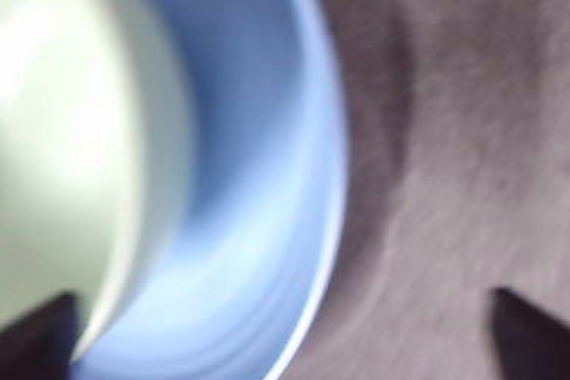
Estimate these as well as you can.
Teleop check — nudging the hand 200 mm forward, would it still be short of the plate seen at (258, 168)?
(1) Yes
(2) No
2
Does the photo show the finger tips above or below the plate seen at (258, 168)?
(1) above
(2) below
2
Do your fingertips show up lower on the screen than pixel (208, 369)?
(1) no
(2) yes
1
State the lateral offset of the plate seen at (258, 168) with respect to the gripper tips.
8 mm left
